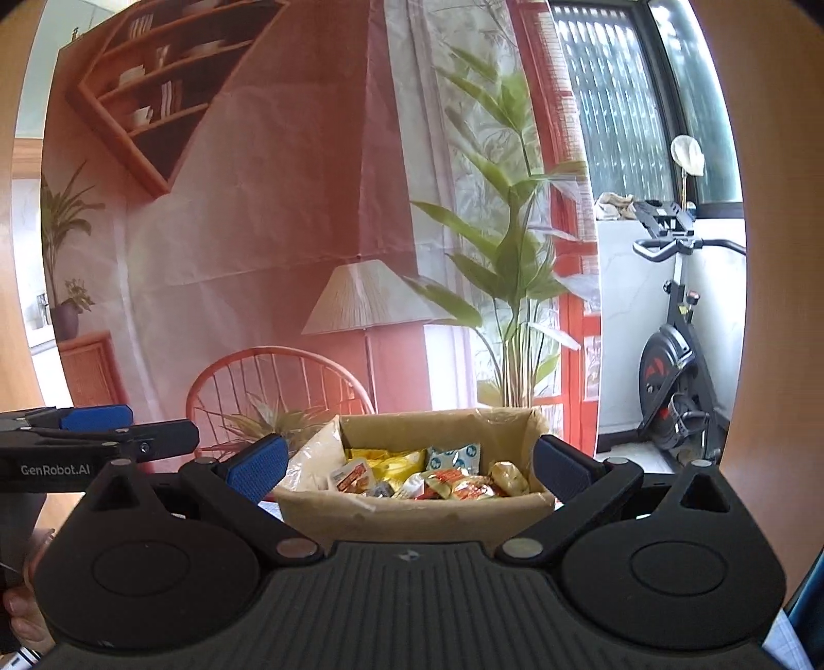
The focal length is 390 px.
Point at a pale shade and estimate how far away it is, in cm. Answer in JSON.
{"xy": [361, 296], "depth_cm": 68.5}
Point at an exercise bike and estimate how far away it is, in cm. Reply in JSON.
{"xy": [679, 408], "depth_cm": 87.7}
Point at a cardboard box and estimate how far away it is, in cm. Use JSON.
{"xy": [327, 517], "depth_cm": 35.7}
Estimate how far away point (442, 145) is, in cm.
64.0
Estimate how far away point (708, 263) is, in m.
1.107
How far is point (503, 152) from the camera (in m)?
0.654
